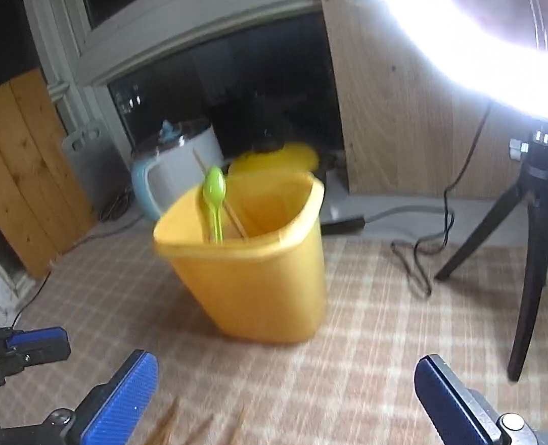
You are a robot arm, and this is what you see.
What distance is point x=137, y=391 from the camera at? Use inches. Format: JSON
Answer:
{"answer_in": 3.3}
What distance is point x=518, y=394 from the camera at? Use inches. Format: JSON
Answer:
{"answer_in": 7.0}
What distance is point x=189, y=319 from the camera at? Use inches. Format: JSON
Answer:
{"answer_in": 14.3}
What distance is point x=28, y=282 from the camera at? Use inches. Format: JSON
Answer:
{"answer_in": 21.9}
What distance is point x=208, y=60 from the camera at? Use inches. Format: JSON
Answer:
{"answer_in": 23.5}
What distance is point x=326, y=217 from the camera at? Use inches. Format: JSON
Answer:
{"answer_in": 18.9}
